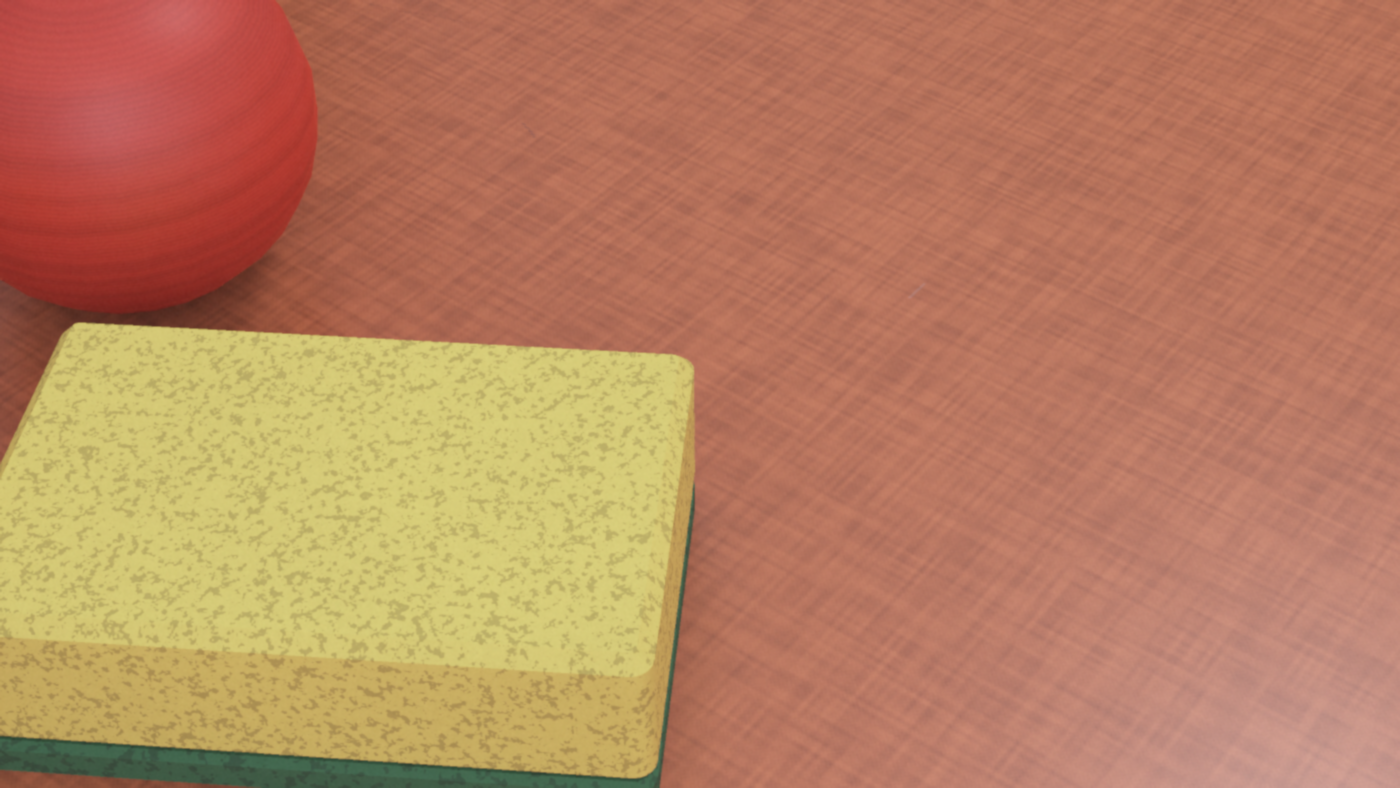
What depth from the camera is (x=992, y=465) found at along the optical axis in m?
0.31

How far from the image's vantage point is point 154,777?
0.27 metres

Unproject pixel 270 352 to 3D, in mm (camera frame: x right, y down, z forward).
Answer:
(-57, -6, 287)

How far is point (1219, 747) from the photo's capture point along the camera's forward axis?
27.3cm

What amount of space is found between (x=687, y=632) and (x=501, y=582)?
4.0 cm

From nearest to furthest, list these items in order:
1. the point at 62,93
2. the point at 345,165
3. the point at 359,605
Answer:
the point at 359,605 → the point at 62,93 → the point at 345,165

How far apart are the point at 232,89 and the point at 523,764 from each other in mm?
111

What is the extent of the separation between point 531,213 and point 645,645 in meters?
0.12

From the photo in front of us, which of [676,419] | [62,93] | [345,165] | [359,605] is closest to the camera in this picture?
[359,605]

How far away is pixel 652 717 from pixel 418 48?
0.584ft

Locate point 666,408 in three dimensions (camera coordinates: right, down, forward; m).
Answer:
(-0.004, 0.002, 0.278)

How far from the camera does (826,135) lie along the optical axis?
1.221 ft

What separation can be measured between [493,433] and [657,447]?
0.070ft

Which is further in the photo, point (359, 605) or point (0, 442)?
point (0, 442)

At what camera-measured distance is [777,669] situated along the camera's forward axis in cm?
28.3

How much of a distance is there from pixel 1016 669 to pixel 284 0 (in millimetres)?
204

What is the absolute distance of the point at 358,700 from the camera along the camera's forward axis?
254 mm

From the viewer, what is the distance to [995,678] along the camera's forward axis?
0.28 m

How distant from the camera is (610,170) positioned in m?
0.36

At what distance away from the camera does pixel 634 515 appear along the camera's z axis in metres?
0.26

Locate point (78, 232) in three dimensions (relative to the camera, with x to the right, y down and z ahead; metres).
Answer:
(-0.088, -0.023, 0.305)
